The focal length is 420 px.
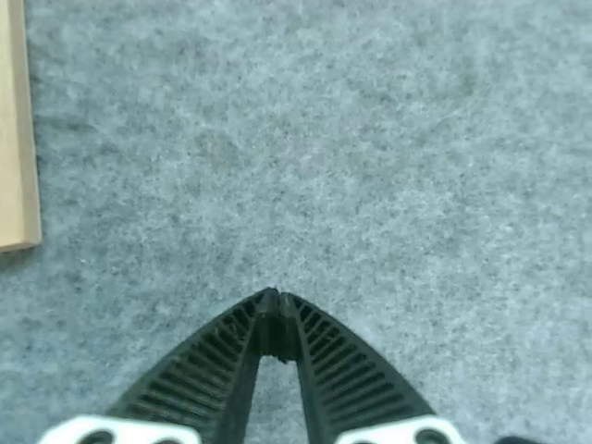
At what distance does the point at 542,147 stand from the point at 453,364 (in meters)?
0.078

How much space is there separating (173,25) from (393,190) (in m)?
0.097

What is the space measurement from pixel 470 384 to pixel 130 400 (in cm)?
9.9

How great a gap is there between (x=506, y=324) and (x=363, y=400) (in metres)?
0.071

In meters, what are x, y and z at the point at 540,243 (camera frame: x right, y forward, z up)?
(0.076, 0.137, -0.007)

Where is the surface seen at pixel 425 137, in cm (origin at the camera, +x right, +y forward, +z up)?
(4.0, 14.2, 2.9)

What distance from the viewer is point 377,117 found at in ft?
0.471

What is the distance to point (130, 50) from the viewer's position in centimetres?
14.7

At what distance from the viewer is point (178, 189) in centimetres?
13.9

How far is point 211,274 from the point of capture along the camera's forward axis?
0.135 m

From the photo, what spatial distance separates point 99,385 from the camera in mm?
130

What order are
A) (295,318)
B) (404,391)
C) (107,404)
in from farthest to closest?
(107,404) > (295,318) > (404,391)

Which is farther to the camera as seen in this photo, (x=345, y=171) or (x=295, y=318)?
(x=345, y=171)

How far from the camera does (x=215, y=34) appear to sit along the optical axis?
14.8 cm

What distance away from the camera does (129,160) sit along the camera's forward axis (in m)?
0.141

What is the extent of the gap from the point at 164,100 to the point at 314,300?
0.085 meters

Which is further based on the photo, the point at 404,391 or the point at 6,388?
the point at 6,388

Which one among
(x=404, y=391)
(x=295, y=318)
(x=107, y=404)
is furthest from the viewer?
(x=107, y=404)

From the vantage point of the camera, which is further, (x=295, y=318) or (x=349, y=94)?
(x=349, y=94)

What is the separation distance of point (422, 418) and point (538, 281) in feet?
0.257

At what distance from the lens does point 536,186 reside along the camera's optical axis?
14.0 centimetres

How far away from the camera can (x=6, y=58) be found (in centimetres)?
13.8

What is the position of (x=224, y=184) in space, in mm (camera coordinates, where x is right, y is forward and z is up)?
(-28, 140, 13)
